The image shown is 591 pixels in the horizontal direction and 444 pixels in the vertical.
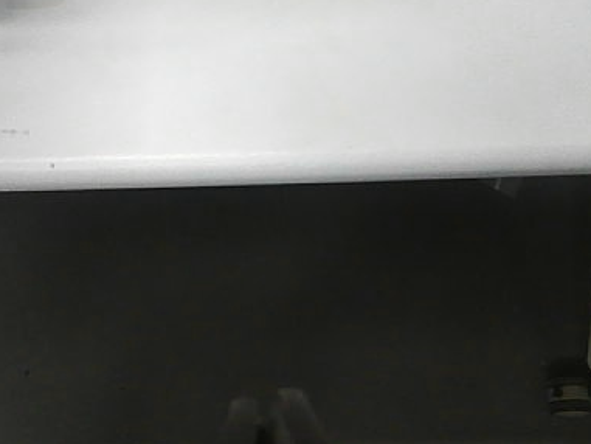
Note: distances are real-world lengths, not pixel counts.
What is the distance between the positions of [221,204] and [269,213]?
7.3 centimetres

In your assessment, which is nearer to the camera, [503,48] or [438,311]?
[503,48]

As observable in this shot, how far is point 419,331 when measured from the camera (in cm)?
107.3

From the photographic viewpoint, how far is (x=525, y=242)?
3.665 ft

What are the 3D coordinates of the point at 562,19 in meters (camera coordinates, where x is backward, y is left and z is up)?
(-0.407, -0.137, 0.104)

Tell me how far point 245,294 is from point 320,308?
0.108 meters

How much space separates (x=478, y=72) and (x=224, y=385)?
2.451 ft

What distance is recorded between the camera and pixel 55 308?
1086 mm

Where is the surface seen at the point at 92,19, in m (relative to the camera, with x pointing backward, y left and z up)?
(-0.406, 0.108, 0.107)

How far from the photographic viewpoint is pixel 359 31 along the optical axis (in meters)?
0.404

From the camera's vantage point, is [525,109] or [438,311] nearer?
[525,109]

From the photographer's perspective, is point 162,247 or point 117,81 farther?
point 162,247

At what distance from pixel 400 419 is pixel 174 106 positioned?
754mm

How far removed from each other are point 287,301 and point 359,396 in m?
0.164

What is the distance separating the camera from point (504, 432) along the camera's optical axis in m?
1.032

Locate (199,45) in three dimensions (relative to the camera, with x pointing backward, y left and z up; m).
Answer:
(-0.400, 0.050, 0.092)

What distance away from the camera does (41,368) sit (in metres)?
1.059

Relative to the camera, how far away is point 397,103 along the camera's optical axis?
1.275ft

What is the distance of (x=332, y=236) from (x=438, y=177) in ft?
2.418

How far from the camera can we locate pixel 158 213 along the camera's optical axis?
1126 mm

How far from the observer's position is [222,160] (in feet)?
1.236
